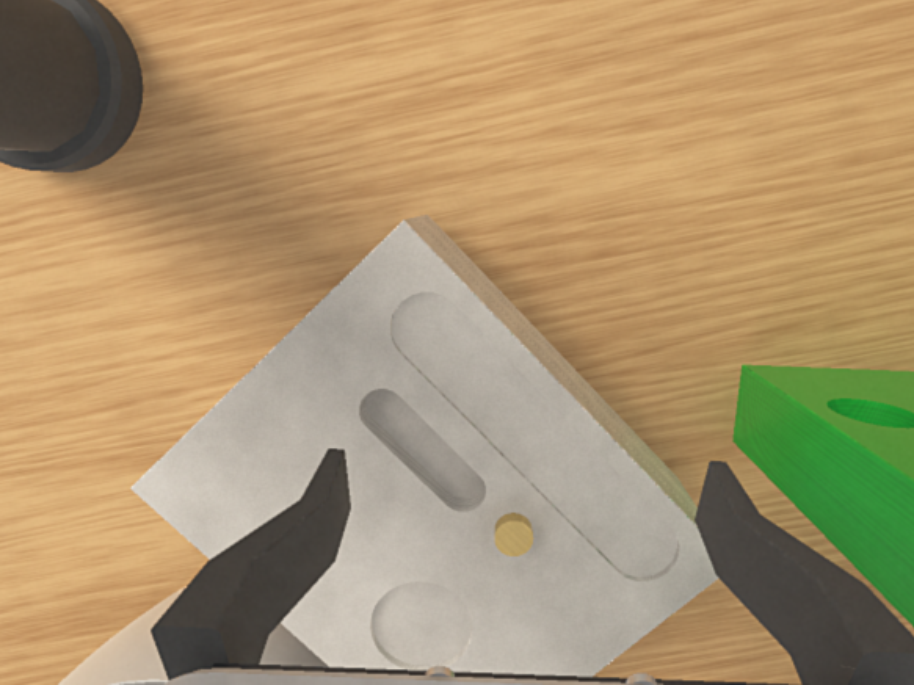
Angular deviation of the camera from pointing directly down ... 14 deg
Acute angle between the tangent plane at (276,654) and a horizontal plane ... 85 deg
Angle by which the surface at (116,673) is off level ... 88 deg
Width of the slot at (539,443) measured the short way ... 1 inch
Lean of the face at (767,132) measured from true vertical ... 90 deg
